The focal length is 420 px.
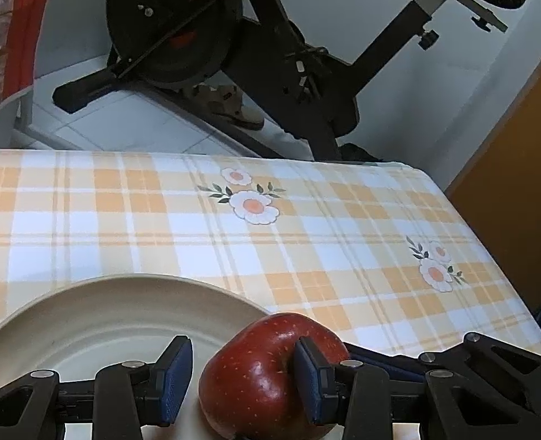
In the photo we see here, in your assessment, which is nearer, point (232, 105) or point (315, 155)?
point (315, 155)

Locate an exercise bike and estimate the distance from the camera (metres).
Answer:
[250, 38], 1.042 metres

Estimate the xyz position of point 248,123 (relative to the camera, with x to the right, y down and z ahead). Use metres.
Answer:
(-0.070, -0.313, 1.318)

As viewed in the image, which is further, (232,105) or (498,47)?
(232,105)

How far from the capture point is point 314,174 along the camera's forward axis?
389 millimetres

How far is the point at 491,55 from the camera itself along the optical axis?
102.0 centimetres

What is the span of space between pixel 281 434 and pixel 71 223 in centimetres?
18.3

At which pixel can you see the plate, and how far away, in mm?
(73, 316), 178 mm

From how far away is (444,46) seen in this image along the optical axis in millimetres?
1072

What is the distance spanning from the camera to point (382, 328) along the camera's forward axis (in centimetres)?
27.8

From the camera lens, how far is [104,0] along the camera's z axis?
117.8 centimetres

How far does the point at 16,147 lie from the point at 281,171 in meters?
0.83

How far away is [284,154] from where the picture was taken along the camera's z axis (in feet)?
4.27

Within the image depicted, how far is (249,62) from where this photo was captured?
42.75 inches

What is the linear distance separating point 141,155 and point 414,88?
1.07 m

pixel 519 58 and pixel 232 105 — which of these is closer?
pixel 519 58

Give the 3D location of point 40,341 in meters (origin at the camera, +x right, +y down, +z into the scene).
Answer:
(-0.105, 0.055, 0.164)

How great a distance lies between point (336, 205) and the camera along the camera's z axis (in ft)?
1.19

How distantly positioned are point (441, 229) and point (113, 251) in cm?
32.4
